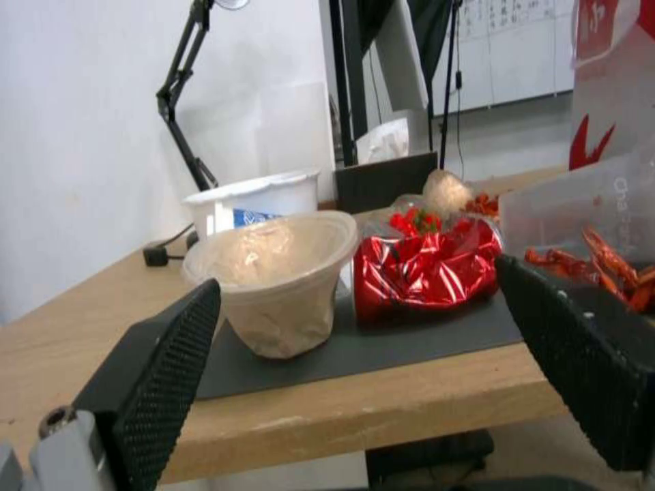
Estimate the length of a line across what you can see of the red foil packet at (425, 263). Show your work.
Actual size ≈ 6.1 cm
Edges: (420, 236), (435, 310)
Size in pixels = √((435 − 420)² + (310 − 236)²) = 76 px
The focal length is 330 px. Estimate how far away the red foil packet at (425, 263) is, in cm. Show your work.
Distance = focal length × actual size ÷ size in pixels = 330 × 6.1 ÷ 76 = 26.5 cm
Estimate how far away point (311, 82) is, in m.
0.777
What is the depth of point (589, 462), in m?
1.042
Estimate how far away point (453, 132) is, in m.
2.846
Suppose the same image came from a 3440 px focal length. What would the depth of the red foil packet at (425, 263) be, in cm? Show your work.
Distance = focal length × actual size ÷ size in pixels = 3440 × 6.1 ÷ 76 = 276.1 cm
